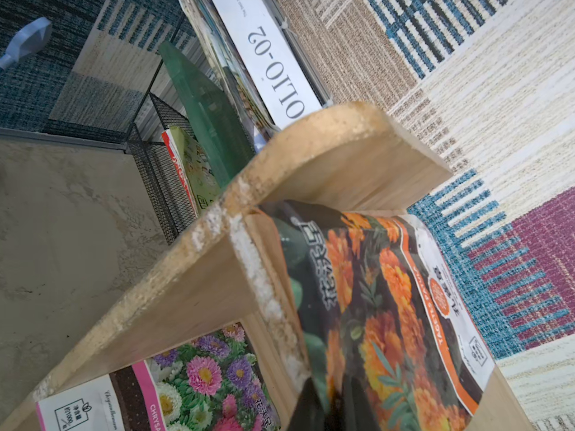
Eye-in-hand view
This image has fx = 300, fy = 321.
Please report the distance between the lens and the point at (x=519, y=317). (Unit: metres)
0.327 m

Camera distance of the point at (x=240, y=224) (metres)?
0.116 m

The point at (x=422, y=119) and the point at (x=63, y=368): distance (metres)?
0.418 m

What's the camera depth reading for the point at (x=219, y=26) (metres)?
0.282 m

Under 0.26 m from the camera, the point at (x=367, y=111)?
yep

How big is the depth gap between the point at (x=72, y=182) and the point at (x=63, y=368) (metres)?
0.348 m

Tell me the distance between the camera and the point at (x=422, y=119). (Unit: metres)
0.384 m

